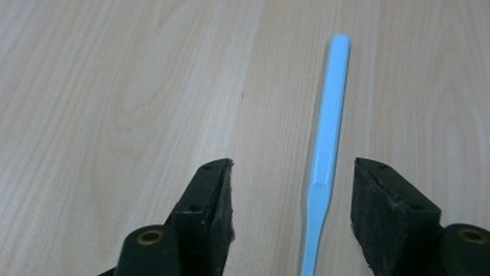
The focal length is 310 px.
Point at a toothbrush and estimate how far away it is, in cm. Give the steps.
Position in the image: (326, 146)
Endpoints: (307, 181), (331, 184)
Size in pixels = √((331 − 307)² + (184 − 181)²) = 24 px
Real size ≈ 1.3 cm
Depth = focal length × real size ÷ size in pixels = 310 × 1.3 ÷ 24 = 16.8 cm
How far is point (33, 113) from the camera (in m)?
0.199
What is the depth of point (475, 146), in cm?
17.6
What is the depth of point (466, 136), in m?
0.178
